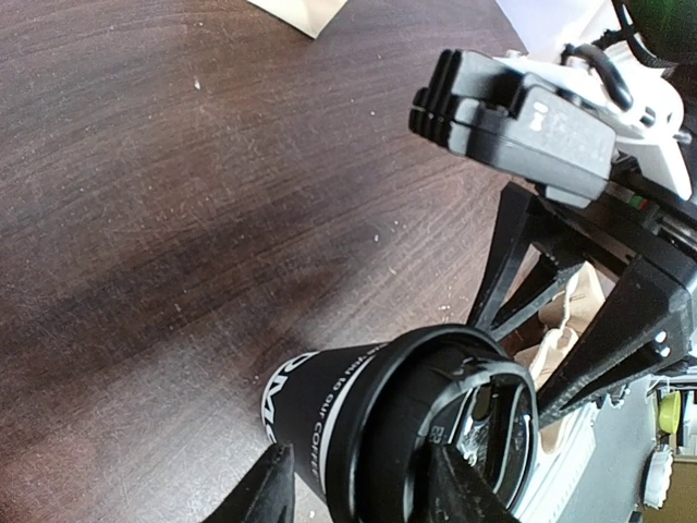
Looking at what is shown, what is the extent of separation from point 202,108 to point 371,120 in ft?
0.408

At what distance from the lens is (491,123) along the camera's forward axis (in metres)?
0.067

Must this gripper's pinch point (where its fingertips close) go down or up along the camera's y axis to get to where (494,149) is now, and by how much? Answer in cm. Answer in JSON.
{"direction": "up", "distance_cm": 7.8}

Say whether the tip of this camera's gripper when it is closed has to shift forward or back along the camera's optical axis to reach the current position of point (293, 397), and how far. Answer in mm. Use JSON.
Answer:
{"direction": "forward", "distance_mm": 57}

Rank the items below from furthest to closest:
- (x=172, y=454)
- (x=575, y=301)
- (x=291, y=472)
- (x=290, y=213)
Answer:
(x=575, y=301), (x=290, y=213), (x=172, y=454), (x=291, y=472)

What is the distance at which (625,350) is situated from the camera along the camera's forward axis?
0.094m

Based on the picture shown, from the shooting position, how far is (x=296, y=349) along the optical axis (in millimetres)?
200

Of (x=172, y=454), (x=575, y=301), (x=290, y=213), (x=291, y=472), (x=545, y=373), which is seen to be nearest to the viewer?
(x=291, y=472)

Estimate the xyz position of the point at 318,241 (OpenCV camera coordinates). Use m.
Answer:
(-0.024, -0.018, 0.218)

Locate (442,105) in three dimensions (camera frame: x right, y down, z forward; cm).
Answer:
(1.9, -3.8, 7.5)

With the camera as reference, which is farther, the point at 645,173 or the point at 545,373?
the point at 545,373

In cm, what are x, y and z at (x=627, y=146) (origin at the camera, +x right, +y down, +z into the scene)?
(8.9, -4.1, 9.4)

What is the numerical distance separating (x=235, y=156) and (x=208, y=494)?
0.188 m

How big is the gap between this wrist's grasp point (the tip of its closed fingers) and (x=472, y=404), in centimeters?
3.6

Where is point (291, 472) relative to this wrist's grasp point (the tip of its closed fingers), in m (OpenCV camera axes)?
(-0.020, 0.004, 0.000)

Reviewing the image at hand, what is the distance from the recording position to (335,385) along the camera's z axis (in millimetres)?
117

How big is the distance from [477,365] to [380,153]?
19.3 cm

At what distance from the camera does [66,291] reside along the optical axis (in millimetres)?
138

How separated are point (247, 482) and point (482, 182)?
315mm

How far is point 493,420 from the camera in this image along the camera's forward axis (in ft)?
0.360

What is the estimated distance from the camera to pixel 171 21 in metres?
0.180

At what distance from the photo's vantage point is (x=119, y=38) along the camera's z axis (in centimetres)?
16.0

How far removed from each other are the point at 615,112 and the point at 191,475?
8.84 inches

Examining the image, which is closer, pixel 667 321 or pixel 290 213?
pixel 667 321

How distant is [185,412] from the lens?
16.1 centimetres

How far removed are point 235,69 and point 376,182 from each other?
123 mm

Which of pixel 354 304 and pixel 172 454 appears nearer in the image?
pixel 172 454
